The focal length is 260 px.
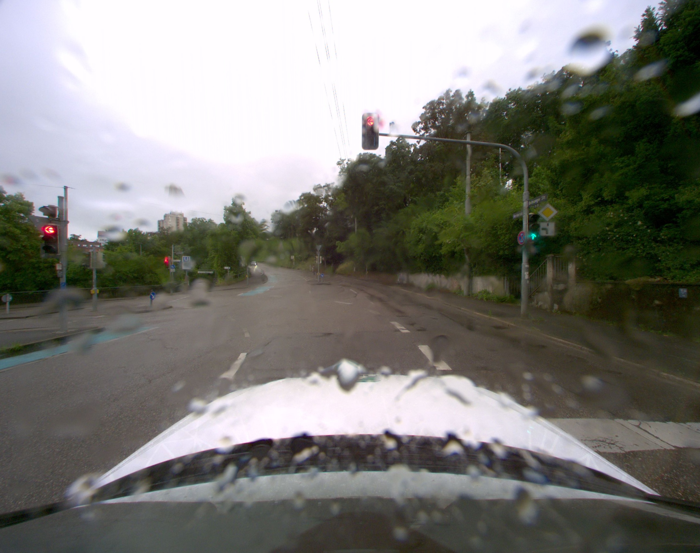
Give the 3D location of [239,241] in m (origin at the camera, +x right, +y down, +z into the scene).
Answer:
(-15.91, -4.56, 36.18)

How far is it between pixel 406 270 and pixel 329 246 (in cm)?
2593

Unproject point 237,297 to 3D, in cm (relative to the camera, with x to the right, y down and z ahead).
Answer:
(-812, 152, 1805)

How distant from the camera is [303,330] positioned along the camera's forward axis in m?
7.23

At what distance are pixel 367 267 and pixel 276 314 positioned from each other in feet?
78.8

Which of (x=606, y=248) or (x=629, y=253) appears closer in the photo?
(x=629, y=253)

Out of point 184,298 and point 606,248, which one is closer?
point 606,248

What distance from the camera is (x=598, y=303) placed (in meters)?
7.67

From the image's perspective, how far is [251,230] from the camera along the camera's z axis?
38688mm

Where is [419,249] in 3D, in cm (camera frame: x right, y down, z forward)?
(496, -197, 2010)

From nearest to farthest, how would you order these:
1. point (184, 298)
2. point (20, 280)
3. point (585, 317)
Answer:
point (585, 317)
point (184, 298)
point (20, 280)

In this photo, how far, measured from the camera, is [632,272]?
22.8ft

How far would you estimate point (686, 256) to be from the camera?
5.86 metres

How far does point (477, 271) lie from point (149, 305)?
18537mm

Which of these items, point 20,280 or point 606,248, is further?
point 20,280

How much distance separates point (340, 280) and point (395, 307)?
23440mm

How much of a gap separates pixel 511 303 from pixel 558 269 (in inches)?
106

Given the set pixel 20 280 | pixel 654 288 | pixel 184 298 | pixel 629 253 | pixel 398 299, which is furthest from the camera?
pixel 20 280

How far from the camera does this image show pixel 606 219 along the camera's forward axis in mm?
7427

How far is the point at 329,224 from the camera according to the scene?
195ft

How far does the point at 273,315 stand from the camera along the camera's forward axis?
9912mm

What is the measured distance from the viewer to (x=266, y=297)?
1693 cm

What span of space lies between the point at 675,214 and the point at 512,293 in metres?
6.49
